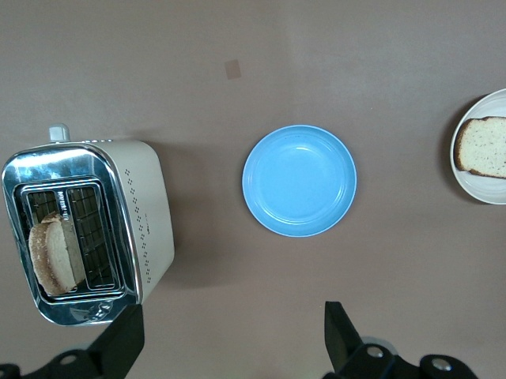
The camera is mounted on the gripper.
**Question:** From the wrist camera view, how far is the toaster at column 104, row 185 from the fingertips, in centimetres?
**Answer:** 29.0

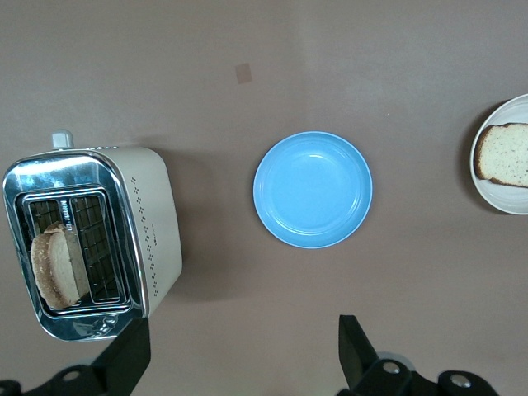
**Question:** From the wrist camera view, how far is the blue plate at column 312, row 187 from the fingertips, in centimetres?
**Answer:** 40.2

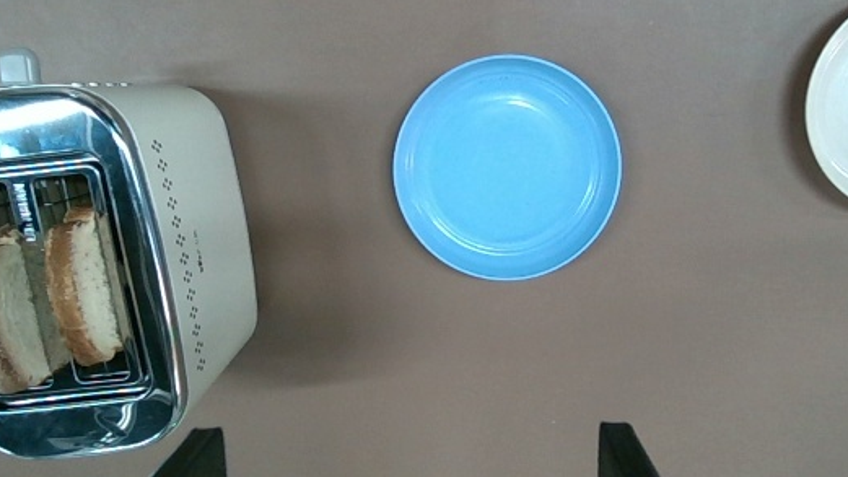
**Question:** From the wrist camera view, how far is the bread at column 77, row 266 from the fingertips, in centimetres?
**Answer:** 30.4

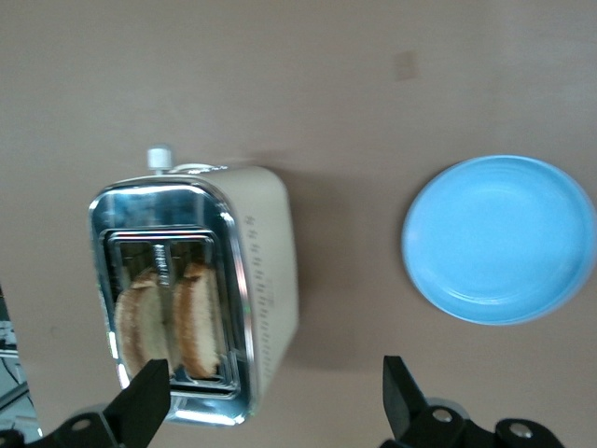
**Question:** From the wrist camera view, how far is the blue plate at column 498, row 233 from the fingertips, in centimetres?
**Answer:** 35.2

